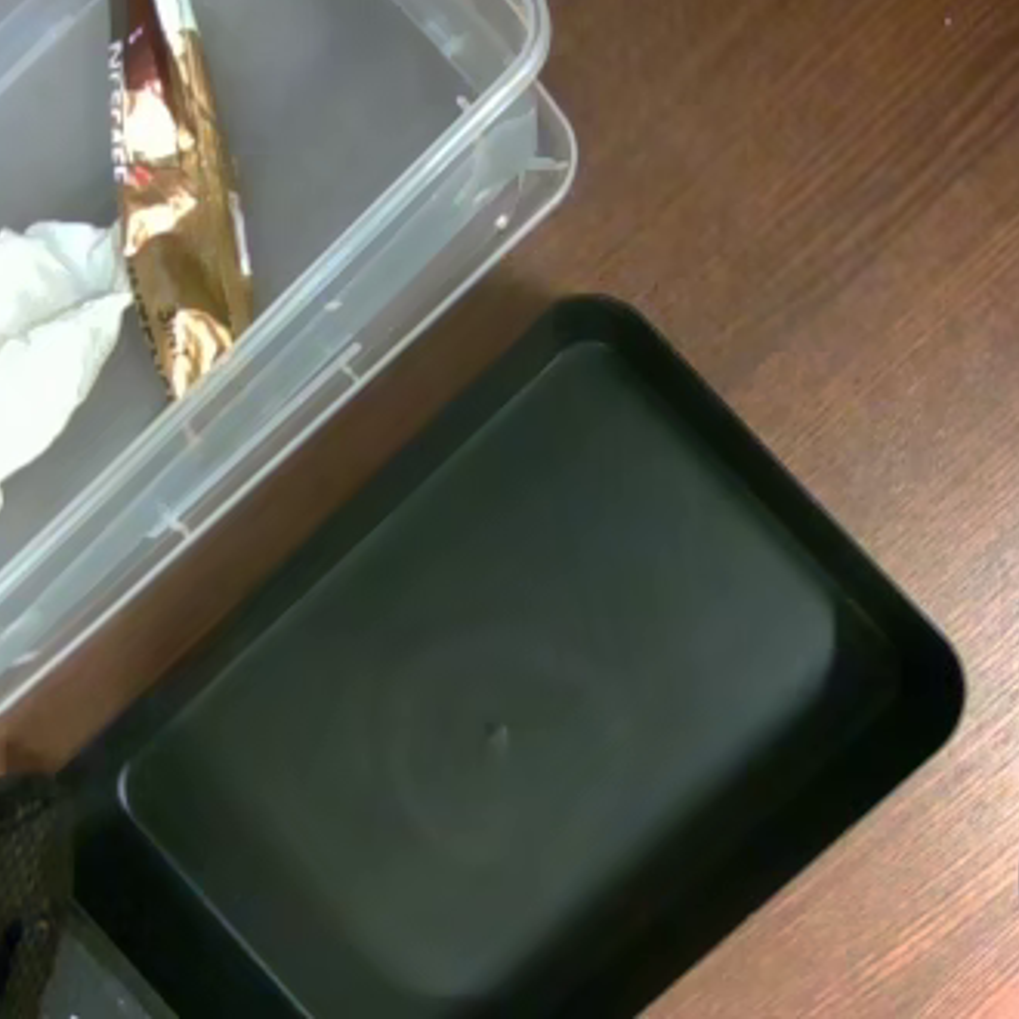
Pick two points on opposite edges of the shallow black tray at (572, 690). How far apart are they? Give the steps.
Physical size ≈ 20.2 cm
Opposite edges: (303, 551), (690, 963)
Size in pixels = √((690 − 303)² + (963 − 551)²) = 565 px
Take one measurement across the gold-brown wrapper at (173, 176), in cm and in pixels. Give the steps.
Physical size ≈ 3.9 cm
Opposite edges: (117, 185), (230, 167)
Size in pixels = √((230 − 117)² + (185 − 167)²) = 114 px
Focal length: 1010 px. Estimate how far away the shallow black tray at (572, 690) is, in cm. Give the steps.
Depth = focal length × physical size / size in pixels = 1010 × 20.2 / 565 = 36.1 cm
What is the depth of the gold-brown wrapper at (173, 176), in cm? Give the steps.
Depth = focal length × physical size / size in pixels = 1010 × 3.9 / 114 = 34.6 cm
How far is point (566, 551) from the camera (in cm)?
36.2
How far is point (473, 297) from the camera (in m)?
0.367
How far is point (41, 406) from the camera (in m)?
0.339
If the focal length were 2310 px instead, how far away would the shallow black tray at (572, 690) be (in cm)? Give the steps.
Depth = focal length × physical size / size in pixels = 2310 × 20.2 / 565 = 82.6 cm
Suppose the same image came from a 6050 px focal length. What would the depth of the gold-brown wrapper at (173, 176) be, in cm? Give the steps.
Depth = focal length × physical size / size in pixels = 6050 × 3.9 / 114 = 207.0 cm
